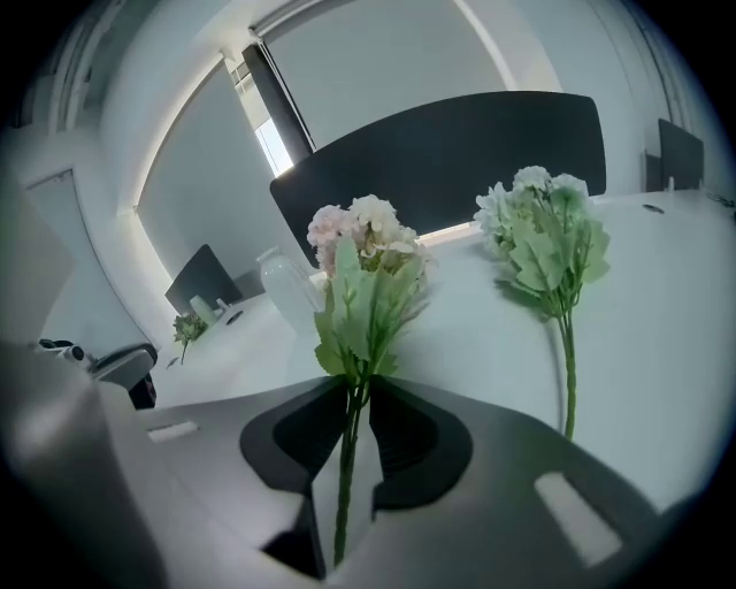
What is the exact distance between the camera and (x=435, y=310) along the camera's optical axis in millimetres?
185

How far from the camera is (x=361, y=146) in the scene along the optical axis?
0.847 feet

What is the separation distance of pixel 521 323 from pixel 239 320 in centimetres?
58.7

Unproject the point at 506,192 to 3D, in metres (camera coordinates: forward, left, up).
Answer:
(0.146, -0.158, 0.110)

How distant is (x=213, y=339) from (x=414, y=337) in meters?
0.545

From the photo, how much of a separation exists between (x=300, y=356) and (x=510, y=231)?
289 mm

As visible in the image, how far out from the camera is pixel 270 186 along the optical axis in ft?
1.049

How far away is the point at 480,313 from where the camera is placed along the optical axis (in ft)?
0.505

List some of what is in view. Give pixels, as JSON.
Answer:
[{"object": "pink blooms", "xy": [366, 236]}]

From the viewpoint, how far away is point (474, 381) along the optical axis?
106mm

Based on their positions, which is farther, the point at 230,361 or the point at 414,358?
the point at 230,361

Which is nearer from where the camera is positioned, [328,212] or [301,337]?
[328,212]

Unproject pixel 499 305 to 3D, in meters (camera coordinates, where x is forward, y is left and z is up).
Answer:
(0.149, -0.136, -0.014)

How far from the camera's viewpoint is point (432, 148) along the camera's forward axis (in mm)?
241

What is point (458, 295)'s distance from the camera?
188 millimetres

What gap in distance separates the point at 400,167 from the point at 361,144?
0.082 meters

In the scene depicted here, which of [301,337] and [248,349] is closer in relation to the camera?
[301,337]

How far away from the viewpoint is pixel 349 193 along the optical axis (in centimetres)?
31.2
